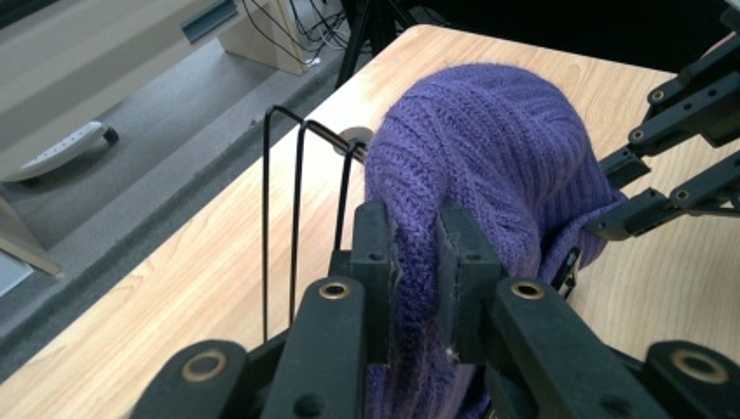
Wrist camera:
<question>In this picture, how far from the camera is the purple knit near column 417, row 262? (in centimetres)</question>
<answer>approximately 9.4 centimetres</answer>
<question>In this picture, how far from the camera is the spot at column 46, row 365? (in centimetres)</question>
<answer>approximately 33.0 centimetres</answer>
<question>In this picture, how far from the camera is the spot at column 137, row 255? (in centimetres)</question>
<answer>approximately 115.3 centimetres</answer>
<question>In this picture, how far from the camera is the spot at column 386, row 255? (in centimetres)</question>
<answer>approximately 7.9 centimetres</answer>
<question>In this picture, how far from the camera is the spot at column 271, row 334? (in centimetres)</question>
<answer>approximately 31.0 centimetres</answer>
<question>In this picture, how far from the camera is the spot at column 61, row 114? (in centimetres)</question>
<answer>approximately 101.9 centimetres</answer>
